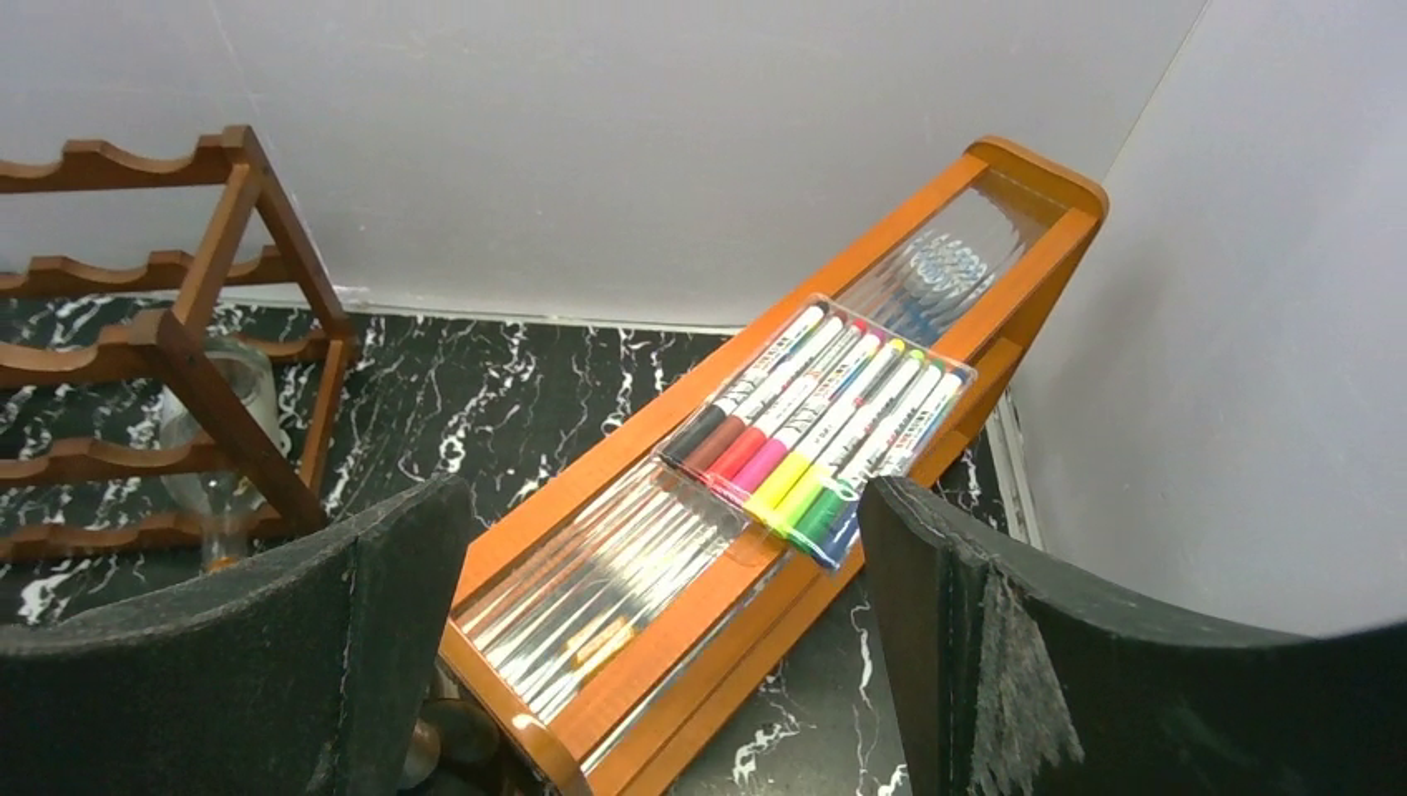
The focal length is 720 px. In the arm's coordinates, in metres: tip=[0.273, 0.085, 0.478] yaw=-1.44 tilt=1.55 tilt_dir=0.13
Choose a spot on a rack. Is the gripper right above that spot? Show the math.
Rack: pixel (148, 347)
Where the gripper would land: below the image
Offset right in the image ≈ -0.323 m
Offset up in the image ≈ 0.224 m
Image right, in the arm's axes = (cos(yaw), sin(yaw)) = (cos(-1.44), sin(-1.44)) = (0.130, -0.991)
Image up, in the arm's axes = (-sin(yaw), cos(yaw)) = (0.991, 0.130)
Move = offset right × image right + offset up × image up = -0.323 × (0.130, -0.991) + 0.224 × (0.991, 0.130) = (0.180, 0.349) m
Target = tip + move = (0.273, 0.085) + (0.180, 0.349) = (0.453, 0.434) m
Length of the move = √(0.180² + 0.349²) = 0.393 m
Lined up (within 0.02 m)? 0.393 ≥ 0.02, so no
